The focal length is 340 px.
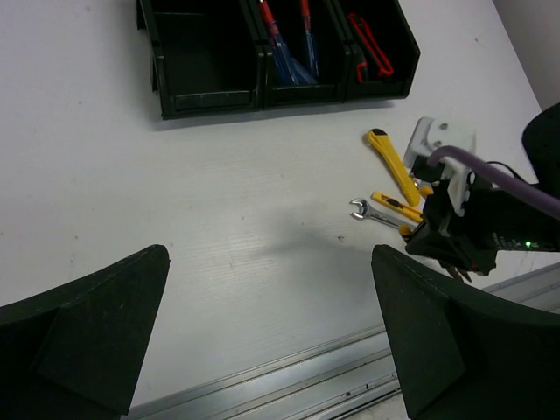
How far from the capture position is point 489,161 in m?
0.584

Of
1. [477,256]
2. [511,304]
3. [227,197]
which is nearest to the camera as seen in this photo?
[511,304]

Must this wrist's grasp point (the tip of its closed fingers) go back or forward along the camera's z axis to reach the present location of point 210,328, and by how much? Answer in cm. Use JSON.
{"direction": "forward", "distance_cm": 20.5}

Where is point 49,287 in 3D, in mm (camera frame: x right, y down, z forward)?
(-218, 68, 316)

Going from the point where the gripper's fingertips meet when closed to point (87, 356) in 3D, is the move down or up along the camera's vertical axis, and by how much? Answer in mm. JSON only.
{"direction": "down", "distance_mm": 21}

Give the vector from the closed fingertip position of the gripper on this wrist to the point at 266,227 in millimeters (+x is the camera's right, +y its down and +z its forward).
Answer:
(-13, -1, 257)

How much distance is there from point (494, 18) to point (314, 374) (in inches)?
31.08

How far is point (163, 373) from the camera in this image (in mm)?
329

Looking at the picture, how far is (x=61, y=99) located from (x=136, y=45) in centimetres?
11.2

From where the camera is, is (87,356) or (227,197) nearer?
(87,356)

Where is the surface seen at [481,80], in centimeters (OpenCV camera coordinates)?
(37.3, -25.1, 63.2)

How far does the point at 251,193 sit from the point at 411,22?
46.5 cm

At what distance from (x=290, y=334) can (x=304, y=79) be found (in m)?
0.331

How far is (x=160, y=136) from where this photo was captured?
393mm

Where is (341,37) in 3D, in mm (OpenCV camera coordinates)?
(75, -224, 429)

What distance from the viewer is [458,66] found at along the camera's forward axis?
2.034ft

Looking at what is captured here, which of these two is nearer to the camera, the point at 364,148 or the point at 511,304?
the point at 511,304

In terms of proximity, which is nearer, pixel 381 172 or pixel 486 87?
pixel 381 172

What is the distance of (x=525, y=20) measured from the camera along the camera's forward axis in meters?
0.729

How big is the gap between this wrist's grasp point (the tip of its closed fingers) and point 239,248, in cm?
24.4

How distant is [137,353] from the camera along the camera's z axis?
0.118m

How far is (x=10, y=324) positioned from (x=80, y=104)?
37.9 centimetres

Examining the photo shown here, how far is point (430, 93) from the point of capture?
22.52 inches

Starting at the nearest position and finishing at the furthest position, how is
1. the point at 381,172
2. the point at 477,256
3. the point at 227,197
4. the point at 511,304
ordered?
the point at 511,304, the point at 477,256, the point at 227,197, the point at 381,172

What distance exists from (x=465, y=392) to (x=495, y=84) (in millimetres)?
733

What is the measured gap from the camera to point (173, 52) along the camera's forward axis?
42.6 centimetres

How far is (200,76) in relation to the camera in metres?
0.430
